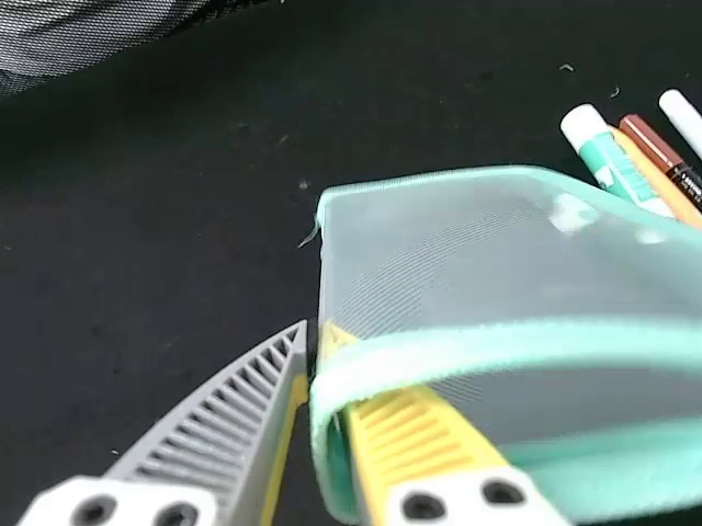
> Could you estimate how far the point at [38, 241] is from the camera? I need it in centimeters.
Its depth is about 32.6 cm.
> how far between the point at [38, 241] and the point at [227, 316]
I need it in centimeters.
Close to 14.7 cm.
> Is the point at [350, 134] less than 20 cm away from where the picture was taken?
No.
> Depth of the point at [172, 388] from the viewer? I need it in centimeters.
About 26.5 cm.
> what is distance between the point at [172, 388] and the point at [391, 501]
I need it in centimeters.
Close to 21.8 cm.
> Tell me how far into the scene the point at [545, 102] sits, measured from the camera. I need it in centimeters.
30.8 cm, roughly.
